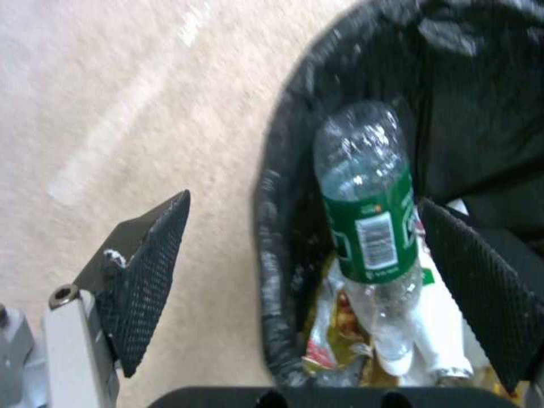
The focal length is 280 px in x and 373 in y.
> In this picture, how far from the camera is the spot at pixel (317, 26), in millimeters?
489 millimeters
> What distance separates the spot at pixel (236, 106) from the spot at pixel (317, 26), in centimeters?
19.3 centimeters
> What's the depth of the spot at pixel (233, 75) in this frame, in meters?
0.451 meters
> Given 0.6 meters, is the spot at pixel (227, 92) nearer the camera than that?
Yes
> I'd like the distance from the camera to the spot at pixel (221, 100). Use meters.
0.435 meters
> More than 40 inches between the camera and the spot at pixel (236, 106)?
No
